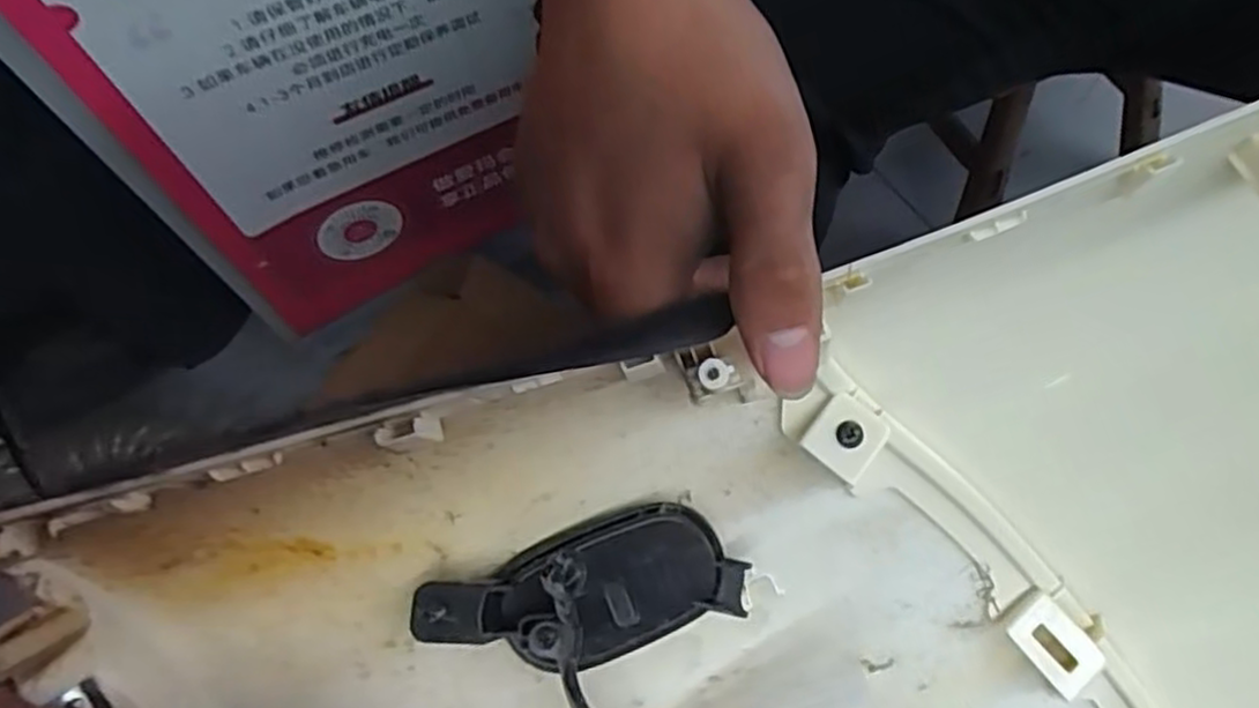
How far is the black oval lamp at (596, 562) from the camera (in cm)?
26.5
